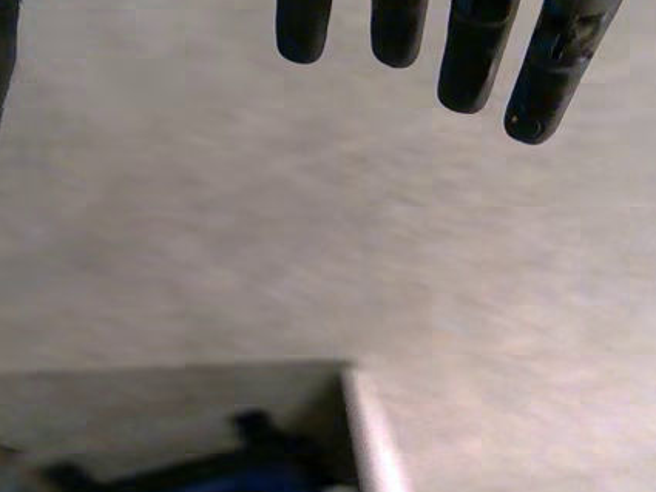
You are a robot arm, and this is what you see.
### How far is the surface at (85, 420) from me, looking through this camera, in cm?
Approximately 116.8cm.

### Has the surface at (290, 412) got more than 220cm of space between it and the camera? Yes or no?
no

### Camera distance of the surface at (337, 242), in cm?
91.9cm from the camera.

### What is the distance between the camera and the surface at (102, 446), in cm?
Approximately 124.1cm.

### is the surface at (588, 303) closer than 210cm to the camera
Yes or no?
yes

